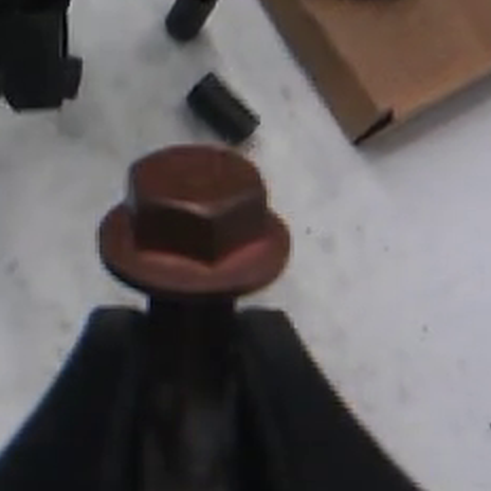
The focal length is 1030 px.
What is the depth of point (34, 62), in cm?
38.2
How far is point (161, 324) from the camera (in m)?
0.108
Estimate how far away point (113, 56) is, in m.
0.496
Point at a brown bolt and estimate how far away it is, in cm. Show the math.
Location: (195, 235)
Endpoints: (102, 223), (282, 223)
Apparent size = 282 − 102 = 180 px
True size ≈ 1.9 cm
Distance from the camera = focal length × true size ÷ apparent size = 1030 × 1.9 ÷ 180 = 10.9 cm
